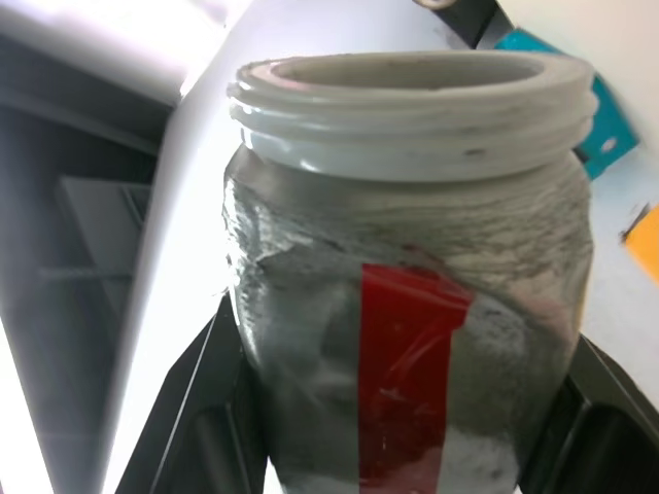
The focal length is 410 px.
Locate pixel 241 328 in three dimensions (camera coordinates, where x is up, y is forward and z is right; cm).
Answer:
(-1.3, 6.3, -1.3)

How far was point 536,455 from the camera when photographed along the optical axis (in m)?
0.066

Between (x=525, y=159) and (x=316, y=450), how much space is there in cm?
5.3

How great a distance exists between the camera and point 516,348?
0.179 feet

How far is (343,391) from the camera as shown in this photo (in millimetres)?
57

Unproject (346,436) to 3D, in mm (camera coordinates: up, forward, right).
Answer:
(-28, 60, 3)

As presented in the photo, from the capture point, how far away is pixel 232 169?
62mm

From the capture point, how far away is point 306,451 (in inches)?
2.54

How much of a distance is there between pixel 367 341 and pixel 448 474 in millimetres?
28

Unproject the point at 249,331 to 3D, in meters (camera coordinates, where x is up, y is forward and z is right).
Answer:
(-0.013, 0.061, -0.012)

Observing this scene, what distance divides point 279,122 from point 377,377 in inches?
1.45

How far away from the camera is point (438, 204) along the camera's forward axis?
5.3cm

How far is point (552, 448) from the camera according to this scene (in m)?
0.063

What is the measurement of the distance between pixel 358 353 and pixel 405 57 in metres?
0.051

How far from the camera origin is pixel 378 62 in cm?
7.1

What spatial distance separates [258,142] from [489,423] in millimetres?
53

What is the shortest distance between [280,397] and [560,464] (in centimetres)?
4.5

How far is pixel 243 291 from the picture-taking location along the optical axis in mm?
59
